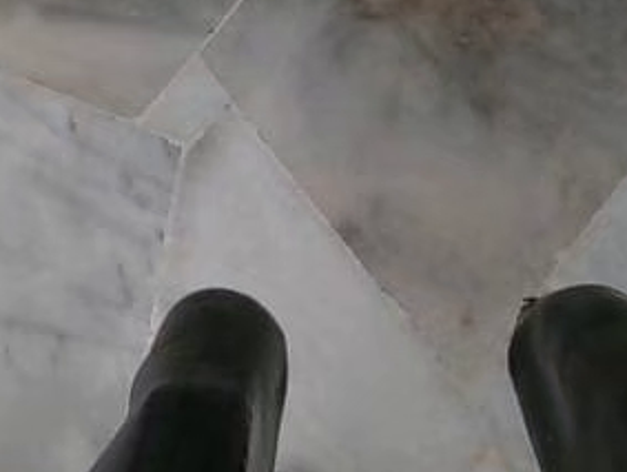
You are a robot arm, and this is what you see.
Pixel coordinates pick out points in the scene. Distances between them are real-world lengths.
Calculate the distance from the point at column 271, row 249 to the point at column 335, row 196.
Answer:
2.5 in
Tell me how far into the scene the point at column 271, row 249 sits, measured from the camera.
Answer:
26.3 in
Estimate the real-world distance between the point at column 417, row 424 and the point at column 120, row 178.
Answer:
11.4 in
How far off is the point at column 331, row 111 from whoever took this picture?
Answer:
27.0 in
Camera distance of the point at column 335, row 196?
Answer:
26.5 in
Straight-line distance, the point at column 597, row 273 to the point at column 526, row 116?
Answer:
5.0 in
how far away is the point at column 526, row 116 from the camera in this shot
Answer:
26.8 in
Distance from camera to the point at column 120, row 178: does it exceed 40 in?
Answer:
No
